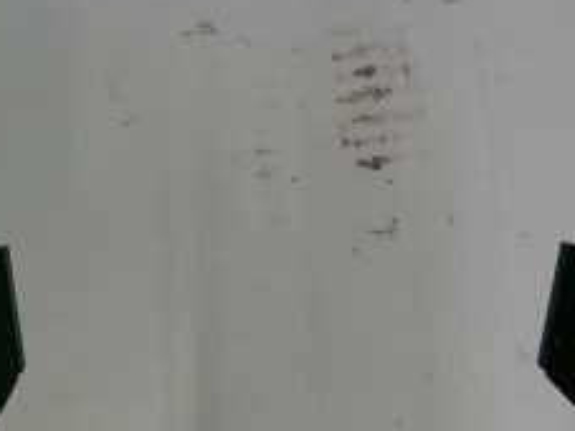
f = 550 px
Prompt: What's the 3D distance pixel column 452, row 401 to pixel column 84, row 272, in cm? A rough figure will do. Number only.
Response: 19

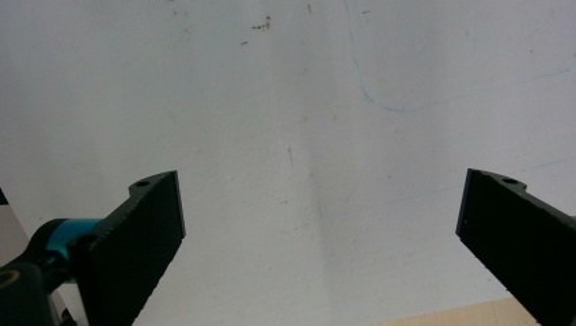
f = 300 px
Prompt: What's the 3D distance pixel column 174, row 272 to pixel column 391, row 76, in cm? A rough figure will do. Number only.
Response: 25

